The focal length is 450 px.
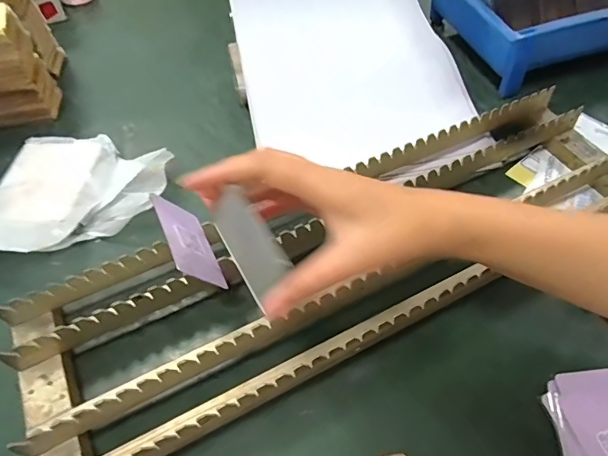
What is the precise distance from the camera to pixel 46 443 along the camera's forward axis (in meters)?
0.308

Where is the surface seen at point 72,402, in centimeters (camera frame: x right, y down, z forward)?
(-16.6, 12.8, 34.2)

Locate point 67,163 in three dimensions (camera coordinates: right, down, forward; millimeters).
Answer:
(-239, -65, 491)

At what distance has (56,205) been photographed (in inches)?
18.11

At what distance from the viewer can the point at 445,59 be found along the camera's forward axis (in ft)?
1.803

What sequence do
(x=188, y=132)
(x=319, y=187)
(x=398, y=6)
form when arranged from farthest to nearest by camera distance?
(x=398, y=6), (x=188, y=132), (x=319, y=187)

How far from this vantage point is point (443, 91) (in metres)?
0.545

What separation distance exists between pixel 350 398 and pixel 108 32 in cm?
62.6

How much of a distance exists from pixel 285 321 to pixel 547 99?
383mm

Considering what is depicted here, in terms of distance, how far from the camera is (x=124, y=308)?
0.358m

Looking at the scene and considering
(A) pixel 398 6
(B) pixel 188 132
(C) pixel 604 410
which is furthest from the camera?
(A) pixel 398 6

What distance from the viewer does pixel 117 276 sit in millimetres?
389

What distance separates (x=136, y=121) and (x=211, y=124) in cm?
9.5

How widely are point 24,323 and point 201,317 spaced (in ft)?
0.443

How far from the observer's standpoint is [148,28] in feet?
2.267

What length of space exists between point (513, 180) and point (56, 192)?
0.465 m

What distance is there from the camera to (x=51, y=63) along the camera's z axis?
62.1cm

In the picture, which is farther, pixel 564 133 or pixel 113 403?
pixel 564 133

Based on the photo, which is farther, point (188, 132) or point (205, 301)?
point (188, 132)

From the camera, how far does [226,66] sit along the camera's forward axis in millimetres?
607

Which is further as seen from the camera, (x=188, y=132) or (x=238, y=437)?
(x=188, y=132)

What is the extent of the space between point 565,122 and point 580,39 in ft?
0.477

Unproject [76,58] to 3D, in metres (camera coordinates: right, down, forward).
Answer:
(-0.306, -0.229, 0.657)
